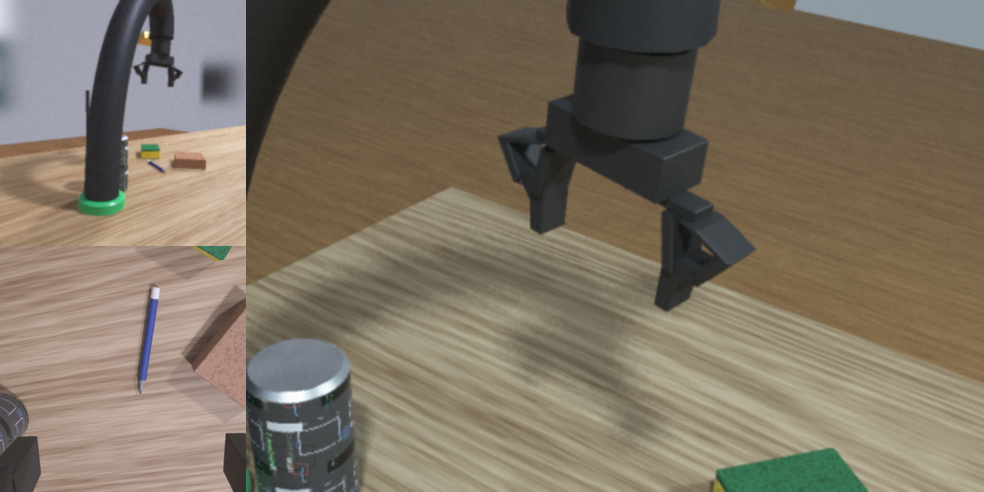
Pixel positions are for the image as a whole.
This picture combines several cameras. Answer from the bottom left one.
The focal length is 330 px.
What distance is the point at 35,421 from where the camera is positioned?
0.417 m

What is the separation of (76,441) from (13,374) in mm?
112

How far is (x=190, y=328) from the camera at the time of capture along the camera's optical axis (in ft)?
1.213

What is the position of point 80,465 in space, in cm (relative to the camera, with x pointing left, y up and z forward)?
(5.5, -12.3, 42.8)

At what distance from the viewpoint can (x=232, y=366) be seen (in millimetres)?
347

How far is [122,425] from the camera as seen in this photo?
16.08 inches

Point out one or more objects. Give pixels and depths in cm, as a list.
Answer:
- pen (148, 336): 36.7 cm

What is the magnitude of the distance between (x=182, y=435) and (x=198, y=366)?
0.100 meters

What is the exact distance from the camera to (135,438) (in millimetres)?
411

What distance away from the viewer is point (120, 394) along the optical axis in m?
0.398

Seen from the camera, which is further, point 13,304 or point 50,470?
point 50,470

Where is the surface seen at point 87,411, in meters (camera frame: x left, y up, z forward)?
(0.043, -0.052, 0.407)

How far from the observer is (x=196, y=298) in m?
0.361

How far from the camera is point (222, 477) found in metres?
0.415

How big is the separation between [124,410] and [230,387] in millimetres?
127

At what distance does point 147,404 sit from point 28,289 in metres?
0.189
